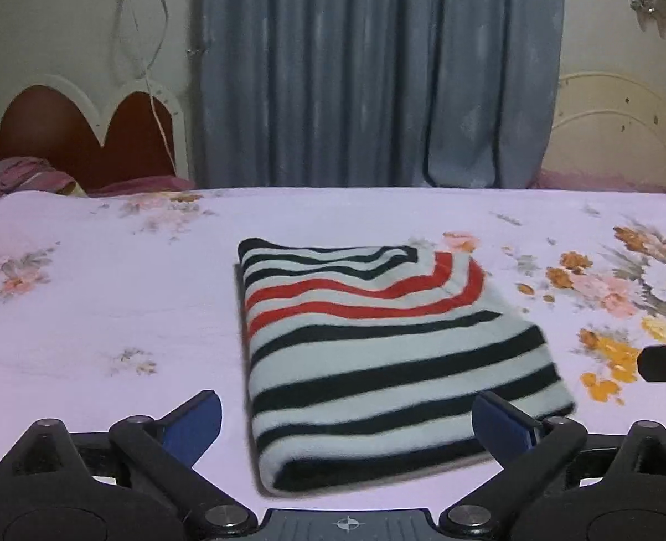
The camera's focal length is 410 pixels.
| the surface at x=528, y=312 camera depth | 39.6 cm. |
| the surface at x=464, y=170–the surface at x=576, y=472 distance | 171.3 cm. |
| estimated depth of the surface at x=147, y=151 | 153.5 cm. |
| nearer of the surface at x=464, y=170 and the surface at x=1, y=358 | The surface at x=1, y=358. |
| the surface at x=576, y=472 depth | 7.7 cm. |
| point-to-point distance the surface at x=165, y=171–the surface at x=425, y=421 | 159.4 cm. |
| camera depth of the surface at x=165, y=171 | 158.3 cm. |
